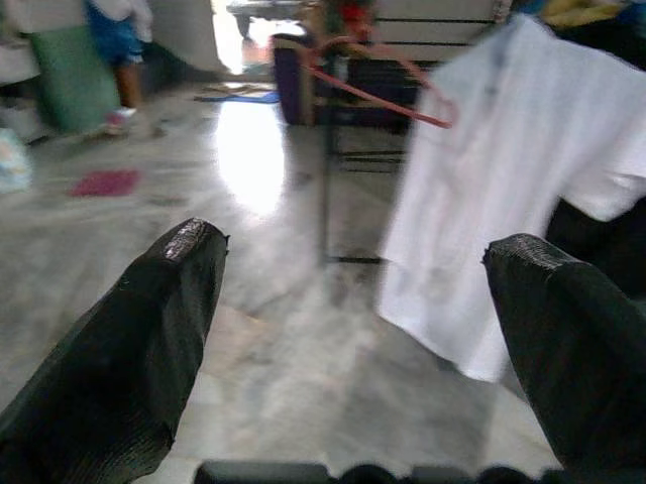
**Ranking the spot at pixel [554, 85] and the white shirt @ [505, 180] by distance from the camera, which comes out farther?**
the white shirt @ [505, 180]

**Is the spot at pixel [467, 185] set back farther from the camera than the spot at pixel [573, 306]? Reply YES or NO.**
YES

**From the camera's point of view, how much farther is the spot at pixel [481, 227] than the spot at pixel [621, 399]? No need to be exact.**
about 65 cm

**Which is closer: the spot at pixel [14, 341], the spot at pixel [585, 151]?**
the spot at pixel [585, 151]

**Q: distance between the white shirt @ [505, 180] and the spot at pixel [14, 341]? No need to be exact.**
about 116 cm

